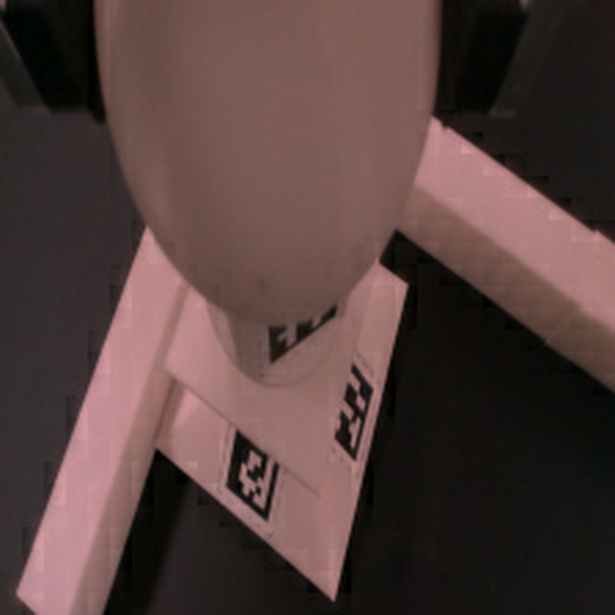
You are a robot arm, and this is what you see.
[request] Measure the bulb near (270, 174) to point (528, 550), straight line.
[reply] It's about 0.171 m.
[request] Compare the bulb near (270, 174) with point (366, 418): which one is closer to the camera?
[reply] Pretty sure it's the bulb near (270, 174).
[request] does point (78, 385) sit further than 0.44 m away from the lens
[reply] no
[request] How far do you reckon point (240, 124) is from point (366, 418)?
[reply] About 0.131 m.
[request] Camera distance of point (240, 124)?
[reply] Roughly 0.070 m.
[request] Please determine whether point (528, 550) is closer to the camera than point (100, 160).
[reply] yes
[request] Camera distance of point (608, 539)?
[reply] About 0.188 m.
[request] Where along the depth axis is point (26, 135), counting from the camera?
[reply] I'd say 0.226 m.
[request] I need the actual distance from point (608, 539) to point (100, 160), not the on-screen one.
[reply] I get 0.259 m.
